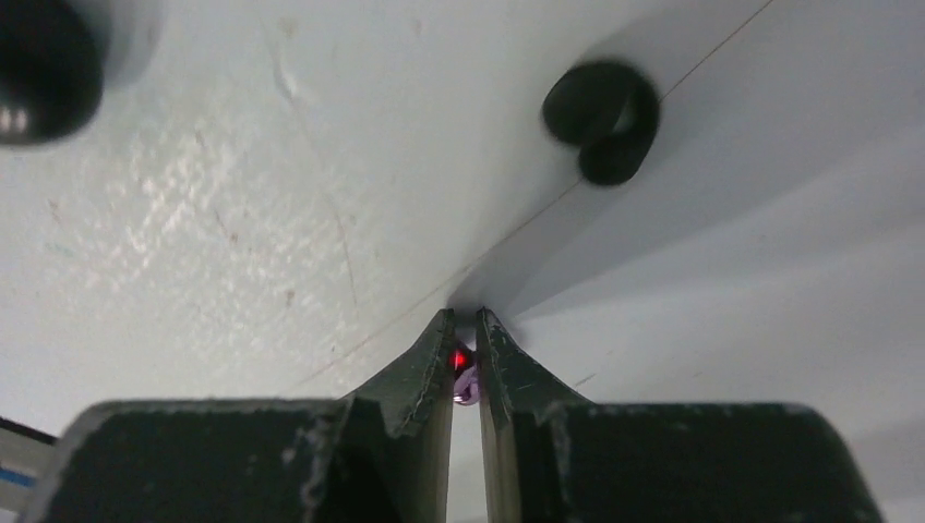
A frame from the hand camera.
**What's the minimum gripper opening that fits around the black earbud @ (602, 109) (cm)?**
2.0 cm

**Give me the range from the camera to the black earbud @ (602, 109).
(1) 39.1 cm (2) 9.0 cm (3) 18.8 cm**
(2)

